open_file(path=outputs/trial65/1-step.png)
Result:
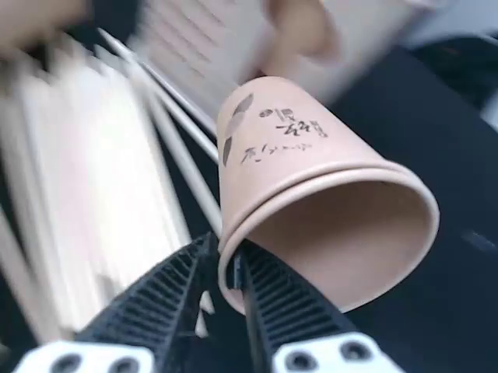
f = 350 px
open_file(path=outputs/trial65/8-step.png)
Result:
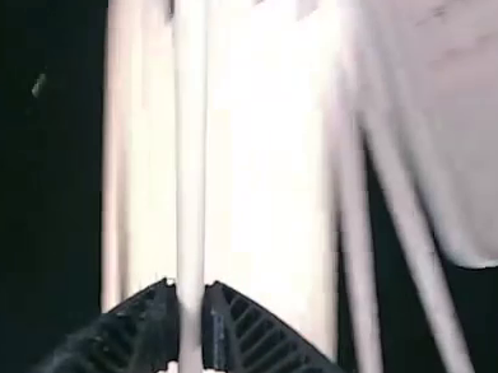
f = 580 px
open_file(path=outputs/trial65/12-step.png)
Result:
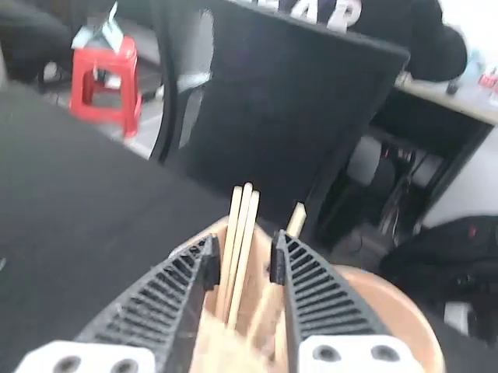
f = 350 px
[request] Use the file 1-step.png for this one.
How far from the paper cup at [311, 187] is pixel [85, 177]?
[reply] 16.5 cm
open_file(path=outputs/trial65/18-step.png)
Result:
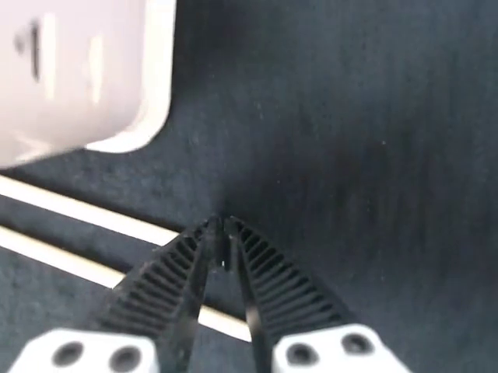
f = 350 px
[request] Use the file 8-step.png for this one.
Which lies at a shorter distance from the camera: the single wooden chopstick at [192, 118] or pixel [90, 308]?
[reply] the single wooden chopstick at [192, 118]
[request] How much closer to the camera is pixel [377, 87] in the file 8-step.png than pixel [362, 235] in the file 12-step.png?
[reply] 135.4 cm
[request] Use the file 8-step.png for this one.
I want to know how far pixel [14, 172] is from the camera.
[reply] 21.1 cm
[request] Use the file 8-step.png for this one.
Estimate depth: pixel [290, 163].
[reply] 22.7 cm
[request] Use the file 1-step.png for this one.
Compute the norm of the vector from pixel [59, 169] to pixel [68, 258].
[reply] 5.3 cm
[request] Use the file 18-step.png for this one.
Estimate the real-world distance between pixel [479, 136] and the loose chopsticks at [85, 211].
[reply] 13.5 cm
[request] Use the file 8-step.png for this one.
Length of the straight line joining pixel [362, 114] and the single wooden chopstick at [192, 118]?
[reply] 12.4 cm
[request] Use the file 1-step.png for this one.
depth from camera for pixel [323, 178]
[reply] 10.0 cm
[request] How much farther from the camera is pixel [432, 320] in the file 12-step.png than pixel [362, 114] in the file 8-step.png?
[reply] 16.8 cm
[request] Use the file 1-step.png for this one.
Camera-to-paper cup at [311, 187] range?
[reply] 10.0 cm
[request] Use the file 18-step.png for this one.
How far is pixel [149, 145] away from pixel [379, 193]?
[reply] 8.0 cm
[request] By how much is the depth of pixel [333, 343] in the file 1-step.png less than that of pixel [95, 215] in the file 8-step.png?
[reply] 13.7 cm
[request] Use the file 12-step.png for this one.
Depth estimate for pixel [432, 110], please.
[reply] 146.0 cm
